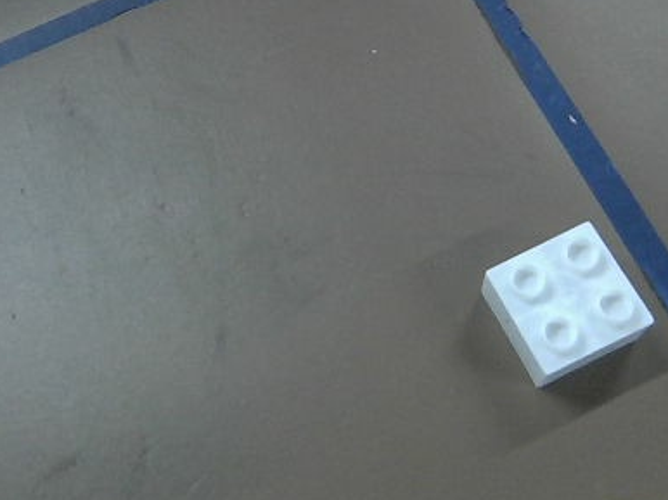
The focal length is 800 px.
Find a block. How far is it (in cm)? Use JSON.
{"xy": [565, 303], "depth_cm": 21.0}
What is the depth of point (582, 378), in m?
0.223
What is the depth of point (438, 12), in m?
0.270
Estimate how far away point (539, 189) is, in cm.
24.4
